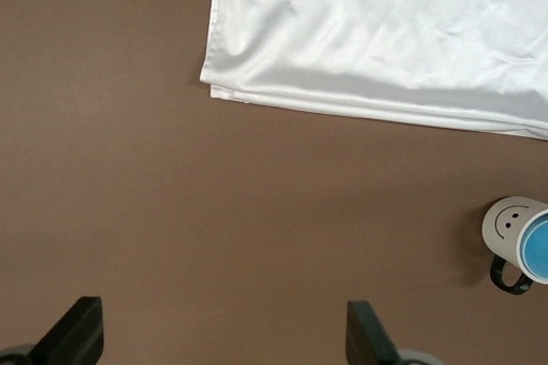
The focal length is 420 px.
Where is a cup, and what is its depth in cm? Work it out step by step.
Location: (545, 238)
Edge pixels: (531, 199), (547, 284)
Apparent size = √((547 − 531)² + (284 − 199)²) = 86 px
True size ≈ 10.3 cm
Distance from the camera = focal length × true size ÷ apparent size = 420 × 10.3 ÷ 86 = 50.3 cm
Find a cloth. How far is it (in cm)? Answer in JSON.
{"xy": [423, 12], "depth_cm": 53.4}
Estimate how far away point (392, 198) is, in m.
0.568
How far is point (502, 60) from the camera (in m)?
0.542
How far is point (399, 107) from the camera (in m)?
0.541
